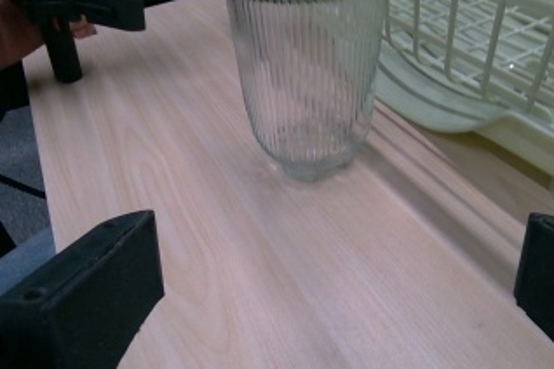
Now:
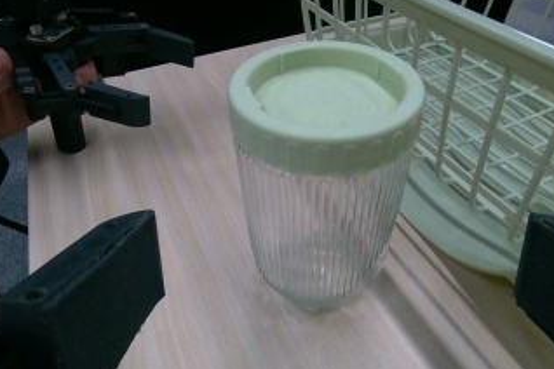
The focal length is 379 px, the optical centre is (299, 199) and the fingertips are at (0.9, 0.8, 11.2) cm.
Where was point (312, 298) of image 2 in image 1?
[306, 161]
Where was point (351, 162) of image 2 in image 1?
out of view
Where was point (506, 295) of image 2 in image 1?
[481, 154]
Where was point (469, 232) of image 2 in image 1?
[448, 109]
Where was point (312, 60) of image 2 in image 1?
out of view
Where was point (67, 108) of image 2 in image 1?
[65, 12]
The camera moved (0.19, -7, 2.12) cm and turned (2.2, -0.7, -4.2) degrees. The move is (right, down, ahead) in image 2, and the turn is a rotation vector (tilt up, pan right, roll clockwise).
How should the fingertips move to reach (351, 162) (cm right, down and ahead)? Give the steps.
Match in image 1: out of view, so can't triangulate
Depth by eye ≈ 13.4 cm
Right of the camera = (x - centre x) × depth / focal length = (351 - 299) × 13.4 / 379 = 1.8 cm
Down from the camera = (y - centre y) × depth / focal length = (162 - 199) × 13.4 / 379 = -1.3 cm
From the fingertips = (right, down, depth) - fingertips = (1.8, -1.3, 13.4) - (0.9, 0.8, 11.2) = (0.9, -2.1, 2.2) cm
Between the fingers? no
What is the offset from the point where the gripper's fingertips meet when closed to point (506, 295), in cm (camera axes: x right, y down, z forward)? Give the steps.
Match in image 1: (481, 154)
Lens distortion: small
Corrected for the turn = (481, 154) rotated by (-2.2, 0.7, 4.2) degrees = (488, 182)
Disparity in y = 182 - 295 = -113 px
Pixels from centre = 182 - 199 = -17 px
Depth = (focal length × move down - pixels from centre × move ahead) / disparity = (379 × (-7) - (-17) × 2.12) / (-113) = (-2653 - (-36.04)) / (-113) = -2616.96 / (-113) = 23.2 cm
Right of the camera = (x - centre x) × depth / focal length = (506 - 299) × 23.2 / 379 = 12.7 cm
Down from the camera = (y - centre y) × depth / focal length = (295 - 199) × 23.2 / 379 = 5.9 cm
From the fingertips = (right, down, depth) - fingertips = (12.7, 5.9, 23.2) - (0.9, 0.8, 11.2) = (11.8, 5.1, 12.0) cm
Between the fingers? no
